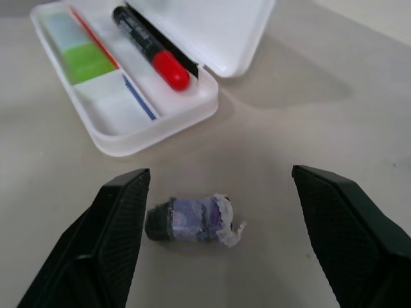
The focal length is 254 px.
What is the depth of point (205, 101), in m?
0.15
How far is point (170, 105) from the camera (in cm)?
17.0
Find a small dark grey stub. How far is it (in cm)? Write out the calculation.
Location: (189, 218)
Edges: (194, 241), (197, 198)
Span in the image = sqrt((197 - 194)**2 + (241 - 198)**2) = 43 px
Physical span ~ 1.9 cm
Distance = focal length * physical span / span in the image = 254 * 1.9 / 43 = 11.2 cm
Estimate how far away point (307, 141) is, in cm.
15.2
